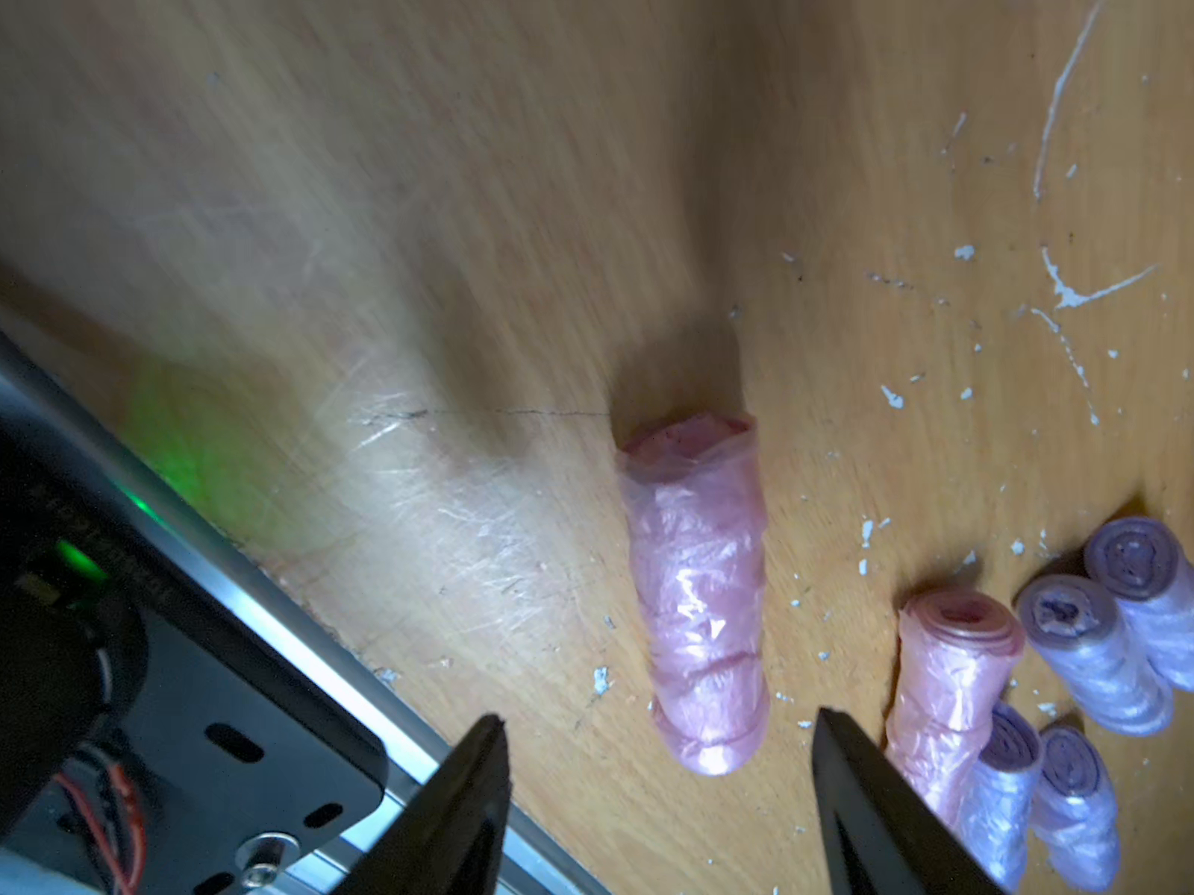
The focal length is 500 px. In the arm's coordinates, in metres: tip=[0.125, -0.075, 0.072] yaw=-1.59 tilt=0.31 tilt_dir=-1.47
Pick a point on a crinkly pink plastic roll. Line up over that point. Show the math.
Crinkly pink plastic roll: pixel (698, 605)
Spot straight below the gripper: (586, 534)
Gap right in the image ≈ 0.024 m
Gap up in the image ≈ -0.007 m
Image right, in the arm's axes = (cos(yaw), sin(yaw)) = (cos(-1.59), sin(-1.59)) = (-0.019, -1.000)
Image up, in the arm's axes = (-sin(yaw), cos(yaw)) = (1.000, -0.019)
Move = gap right × image right + gap up × image up = 0.024 × (-0.019, -1.000) + (-0.007) × (1.000, -0.019) = (-0.007, -0.024) m
Target = tip + move = (0.125, -0.075) + (-0.007, -0.024) = (0.118, -0.099) m
Length of the move = √((-0.007)² + (-0.024)²) = 0.025 m
Lined up already (within 0.02 m)? 0.025 ≥ 0.02, so no
